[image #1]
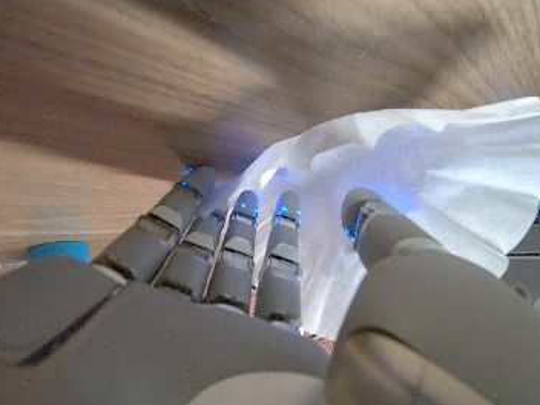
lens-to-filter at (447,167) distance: 16.3 cm
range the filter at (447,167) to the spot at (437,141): 1.4 cm
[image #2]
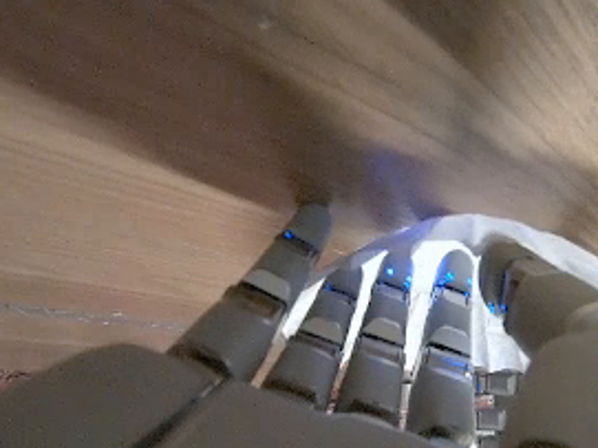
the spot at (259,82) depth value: 13.3 cm
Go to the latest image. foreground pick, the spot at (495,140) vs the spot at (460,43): the spot at (460,43)
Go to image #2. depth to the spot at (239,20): 11.5 cm
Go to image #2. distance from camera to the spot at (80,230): 22.5 cm
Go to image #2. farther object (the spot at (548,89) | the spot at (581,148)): the spot at (581,148)
